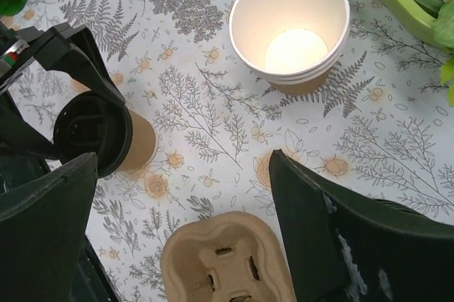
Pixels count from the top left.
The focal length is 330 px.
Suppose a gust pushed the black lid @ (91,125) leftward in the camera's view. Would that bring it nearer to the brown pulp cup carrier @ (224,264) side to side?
no

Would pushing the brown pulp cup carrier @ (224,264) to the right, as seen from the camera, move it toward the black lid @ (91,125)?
no

